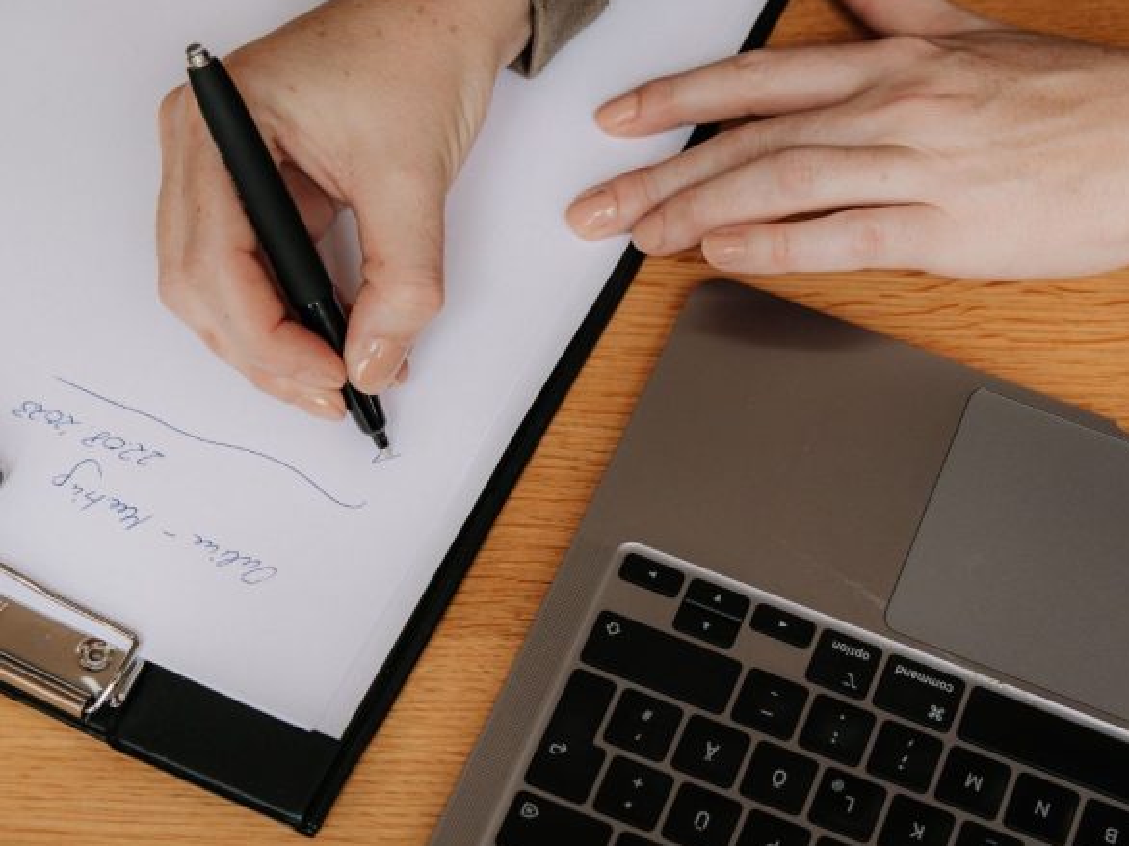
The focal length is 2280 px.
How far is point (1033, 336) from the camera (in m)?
0.641
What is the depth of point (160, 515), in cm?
59.1
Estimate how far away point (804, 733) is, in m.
0.582
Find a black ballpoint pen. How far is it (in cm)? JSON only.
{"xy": [278, 220], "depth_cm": 57.5}
